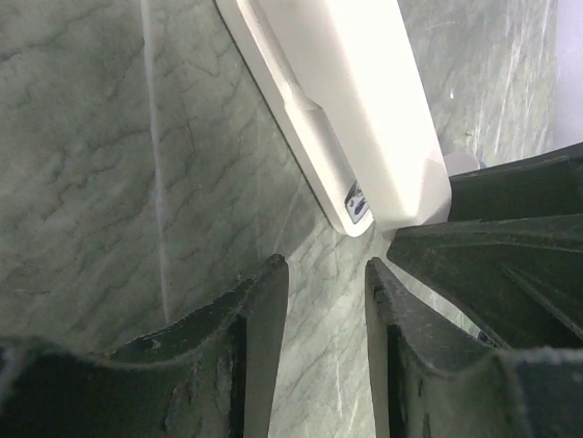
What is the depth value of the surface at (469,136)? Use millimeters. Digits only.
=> 269
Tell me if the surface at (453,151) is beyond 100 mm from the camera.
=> yes
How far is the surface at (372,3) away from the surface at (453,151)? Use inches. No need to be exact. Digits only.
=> 6
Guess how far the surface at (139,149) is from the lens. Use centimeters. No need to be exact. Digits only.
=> 11
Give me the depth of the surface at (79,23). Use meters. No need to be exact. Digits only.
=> 0.10
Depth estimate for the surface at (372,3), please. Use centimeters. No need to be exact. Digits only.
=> 11
